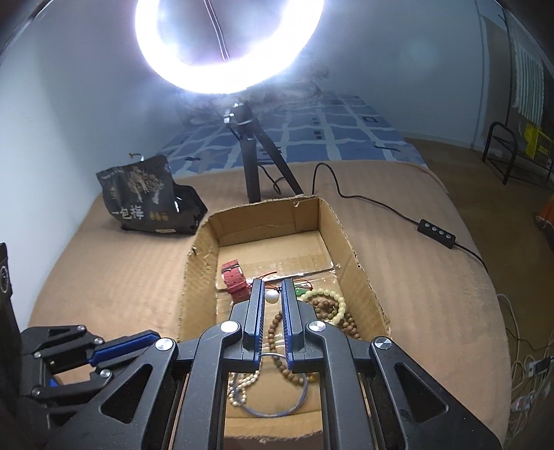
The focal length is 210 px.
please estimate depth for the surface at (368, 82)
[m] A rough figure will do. About 1.07 meters
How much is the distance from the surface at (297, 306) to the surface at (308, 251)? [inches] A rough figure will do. About 8 inches
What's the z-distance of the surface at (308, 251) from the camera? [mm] About 282 millimeters
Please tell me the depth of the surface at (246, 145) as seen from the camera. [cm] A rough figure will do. About 27 centimeters
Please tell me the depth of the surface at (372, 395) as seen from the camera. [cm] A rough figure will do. About 5 centimeters
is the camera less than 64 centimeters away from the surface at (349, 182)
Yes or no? Yes
